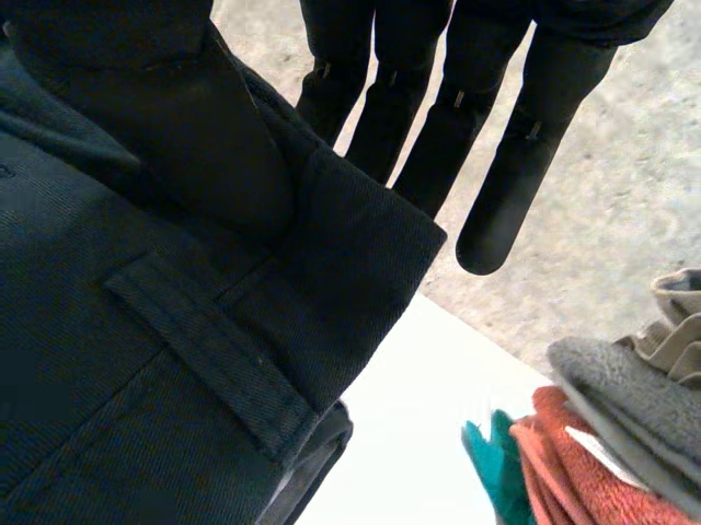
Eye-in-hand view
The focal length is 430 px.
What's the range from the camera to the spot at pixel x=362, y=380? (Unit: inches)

11 inches

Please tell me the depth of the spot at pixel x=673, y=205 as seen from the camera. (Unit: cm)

49 centimetres

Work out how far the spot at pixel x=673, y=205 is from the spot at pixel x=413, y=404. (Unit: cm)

41 centimetres

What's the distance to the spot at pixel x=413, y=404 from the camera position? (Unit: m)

0.30 metres

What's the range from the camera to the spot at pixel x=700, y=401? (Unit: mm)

187 millimetres

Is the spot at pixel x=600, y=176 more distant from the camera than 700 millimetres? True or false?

False

